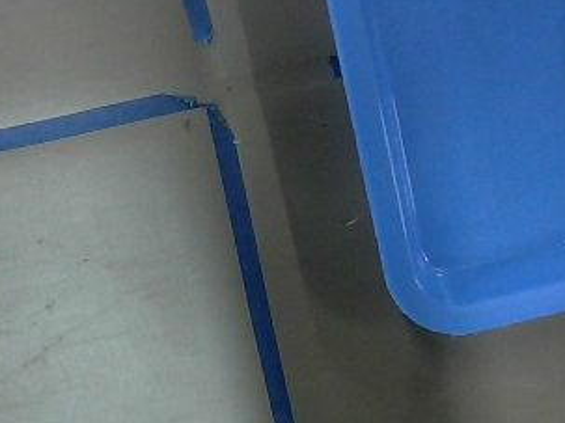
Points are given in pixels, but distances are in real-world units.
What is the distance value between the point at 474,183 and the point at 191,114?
0.14 m

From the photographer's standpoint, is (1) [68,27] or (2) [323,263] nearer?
(1) [68,27]

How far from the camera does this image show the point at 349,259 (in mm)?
427

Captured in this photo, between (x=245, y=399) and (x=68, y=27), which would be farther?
(x=245, y=399)

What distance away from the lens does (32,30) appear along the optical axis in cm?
39.5

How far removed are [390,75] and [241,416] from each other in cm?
18.5

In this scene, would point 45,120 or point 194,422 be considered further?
point 194,422

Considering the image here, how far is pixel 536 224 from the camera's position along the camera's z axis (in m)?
0.43

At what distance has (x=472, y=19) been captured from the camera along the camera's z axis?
0.41 metres

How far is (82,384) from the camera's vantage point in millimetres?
427

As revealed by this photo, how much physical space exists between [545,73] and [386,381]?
0.17 metres

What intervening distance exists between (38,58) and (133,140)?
56mm

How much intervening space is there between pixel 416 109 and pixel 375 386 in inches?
5.56

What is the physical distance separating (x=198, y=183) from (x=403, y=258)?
103mm

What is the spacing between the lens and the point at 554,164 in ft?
1.40

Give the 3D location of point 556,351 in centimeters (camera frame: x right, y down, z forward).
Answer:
(14.1, 7.2, 44.5)

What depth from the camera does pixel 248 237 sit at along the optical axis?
0.42 m

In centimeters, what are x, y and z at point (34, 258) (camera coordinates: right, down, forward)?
(-11.9, 2.2, 41.3)

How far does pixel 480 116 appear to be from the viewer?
0.42 m

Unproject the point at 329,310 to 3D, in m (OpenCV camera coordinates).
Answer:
(0.023, 0.049, 0.431)

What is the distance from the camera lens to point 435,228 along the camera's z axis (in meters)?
0.43
